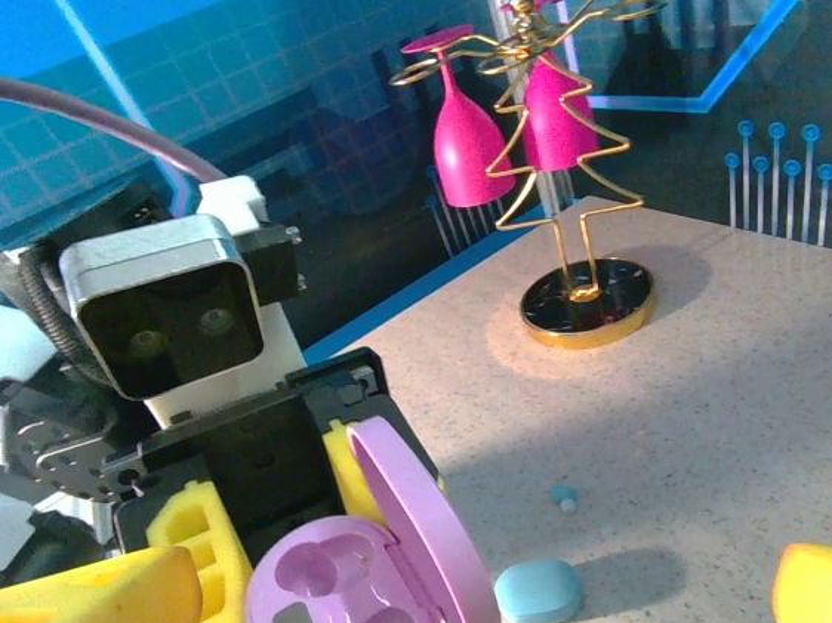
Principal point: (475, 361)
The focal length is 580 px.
Find x, y, z, in mm, such that the tiny pale blue earbud is at the fingertip point plus (x, y, z) along the camera axes x right, y down, z forward. Answer: (69, 77, 374)
